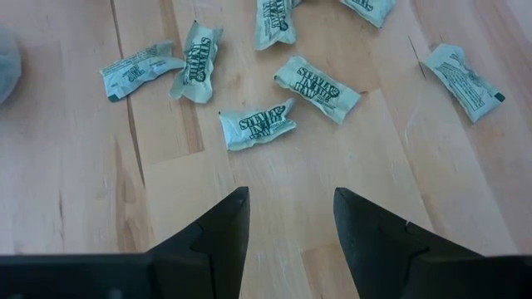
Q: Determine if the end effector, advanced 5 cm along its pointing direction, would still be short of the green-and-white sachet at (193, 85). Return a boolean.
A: true
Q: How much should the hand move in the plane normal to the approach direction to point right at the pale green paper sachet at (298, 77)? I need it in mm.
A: You'd move 10 mm right and 41 mm up.
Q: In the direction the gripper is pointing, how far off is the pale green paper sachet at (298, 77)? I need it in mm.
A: 92 mm or so.
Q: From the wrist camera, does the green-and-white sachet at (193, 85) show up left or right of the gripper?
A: Left for the green-and-white sachet at (193, 85).
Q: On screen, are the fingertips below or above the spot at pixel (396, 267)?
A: The fingertips appear above the spot at pixel (396, 267) in the camera image.
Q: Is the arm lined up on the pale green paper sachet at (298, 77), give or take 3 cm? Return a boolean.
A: false
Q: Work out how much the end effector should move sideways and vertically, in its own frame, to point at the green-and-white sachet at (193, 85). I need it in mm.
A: Move 62 mm left and 35 mm up.
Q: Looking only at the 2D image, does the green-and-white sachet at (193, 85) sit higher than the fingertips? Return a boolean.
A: True.
